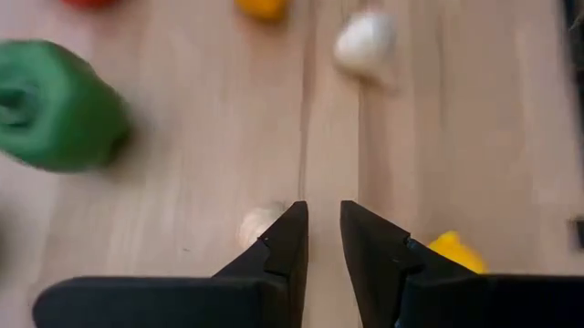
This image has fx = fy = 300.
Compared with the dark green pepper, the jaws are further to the right in the image.
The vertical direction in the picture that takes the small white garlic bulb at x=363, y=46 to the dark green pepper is down.
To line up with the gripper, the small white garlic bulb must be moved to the left in this image.
